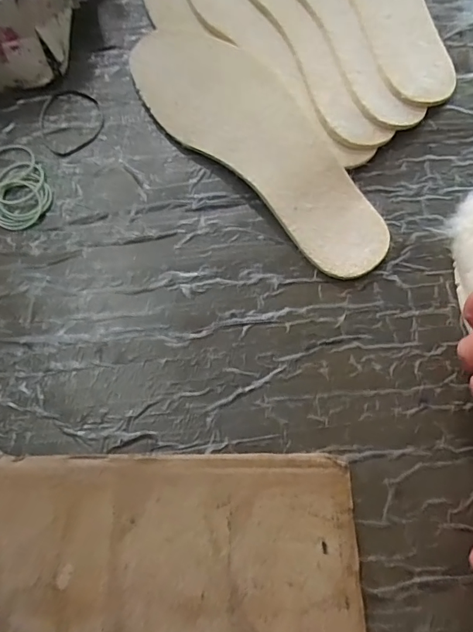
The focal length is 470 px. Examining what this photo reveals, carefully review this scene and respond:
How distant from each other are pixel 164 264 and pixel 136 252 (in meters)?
0.025

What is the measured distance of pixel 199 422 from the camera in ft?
1.069

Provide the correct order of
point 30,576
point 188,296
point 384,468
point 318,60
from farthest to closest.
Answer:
1. point 318,60
2. point 188,296
3. point 384,468
4. point 30,576

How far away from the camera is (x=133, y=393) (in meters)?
0.333

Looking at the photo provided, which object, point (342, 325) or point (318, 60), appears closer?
point (342, 325)

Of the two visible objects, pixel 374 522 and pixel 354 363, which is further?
pixel 354 363

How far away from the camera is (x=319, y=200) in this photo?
36.5 cm

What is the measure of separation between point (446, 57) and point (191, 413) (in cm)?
36.5

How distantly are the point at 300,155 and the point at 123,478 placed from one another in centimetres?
26.8

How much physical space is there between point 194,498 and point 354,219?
9.18 inches

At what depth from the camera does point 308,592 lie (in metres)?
0.282

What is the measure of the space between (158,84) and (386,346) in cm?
28.4

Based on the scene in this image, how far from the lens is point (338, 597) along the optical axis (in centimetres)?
28.3

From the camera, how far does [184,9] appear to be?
1.358 feet

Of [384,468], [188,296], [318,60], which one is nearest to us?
[384,468]

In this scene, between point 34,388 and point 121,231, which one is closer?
point 34,388

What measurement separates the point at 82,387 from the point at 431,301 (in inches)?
10.35

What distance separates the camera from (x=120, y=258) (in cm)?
36.1

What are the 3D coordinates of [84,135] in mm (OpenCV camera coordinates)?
(-127, -151, 394)

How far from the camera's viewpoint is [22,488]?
0.970 ft

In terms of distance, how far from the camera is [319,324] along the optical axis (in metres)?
0.345

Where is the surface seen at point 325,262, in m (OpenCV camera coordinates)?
(0.067, -0.040, 0.353)

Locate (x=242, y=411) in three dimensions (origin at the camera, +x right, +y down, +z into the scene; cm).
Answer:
(0.4, 6.7, 32.9)
